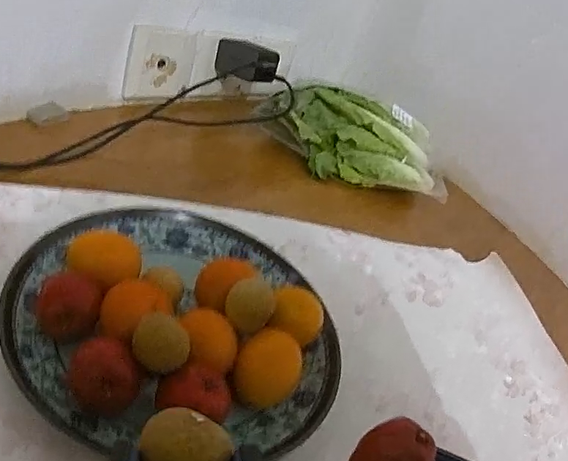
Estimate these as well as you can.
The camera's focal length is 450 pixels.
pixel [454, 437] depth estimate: 24cm
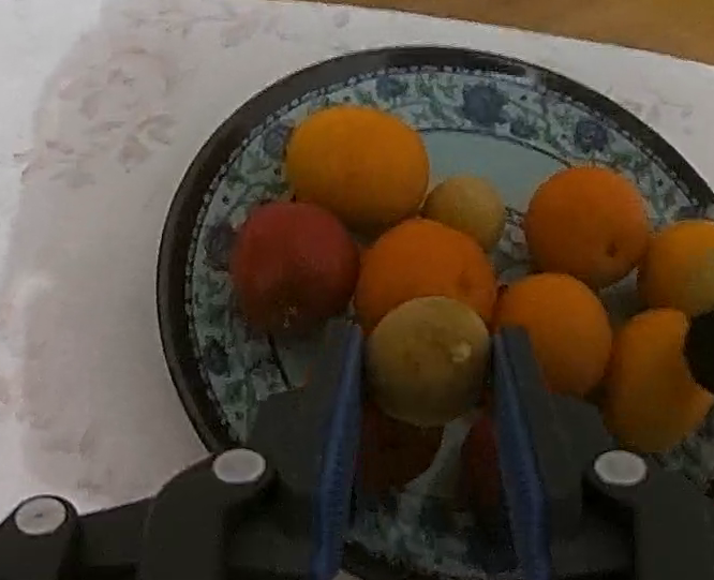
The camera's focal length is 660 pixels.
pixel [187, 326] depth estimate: 16cm
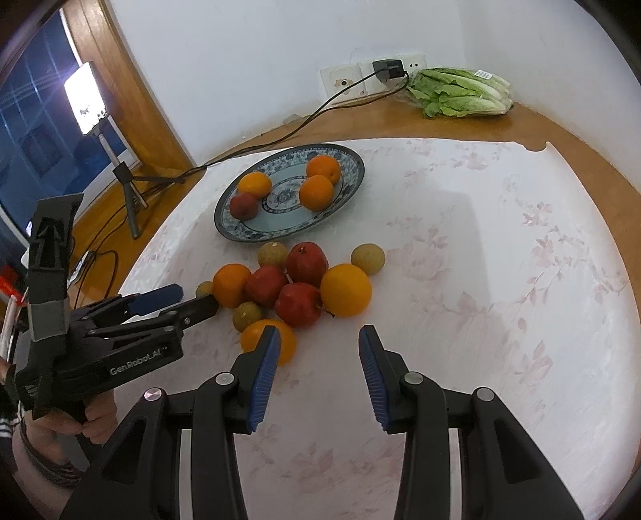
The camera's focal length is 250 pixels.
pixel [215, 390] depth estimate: 7cm
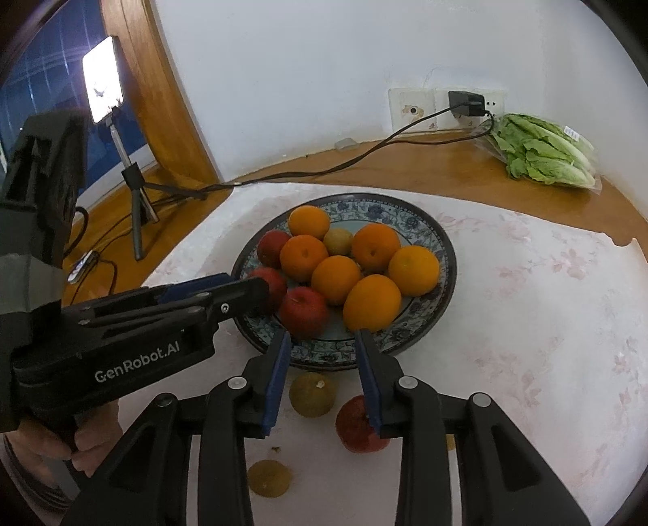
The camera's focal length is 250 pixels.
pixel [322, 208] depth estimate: 25cm
